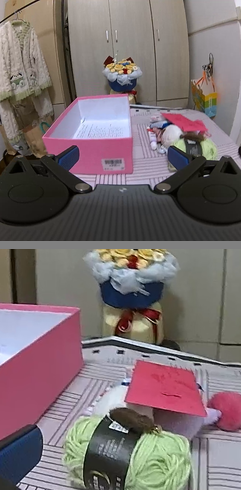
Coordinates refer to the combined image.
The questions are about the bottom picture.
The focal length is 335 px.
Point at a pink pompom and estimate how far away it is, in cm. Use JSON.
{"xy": [226, 411], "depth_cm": 43.7}
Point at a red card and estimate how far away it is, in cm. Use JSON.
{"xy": [168, 390], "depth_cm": 39.5}
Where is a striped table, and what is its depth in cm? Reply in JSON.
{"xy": [224, 471], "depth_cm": 36.0}
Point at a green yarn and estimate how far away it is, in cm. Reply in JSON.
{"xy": [135, 464], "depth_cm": 28.2}
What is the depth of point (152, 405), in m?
0.351
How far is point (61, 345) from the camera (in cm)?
50.2
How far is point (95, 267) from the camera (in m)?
0.934
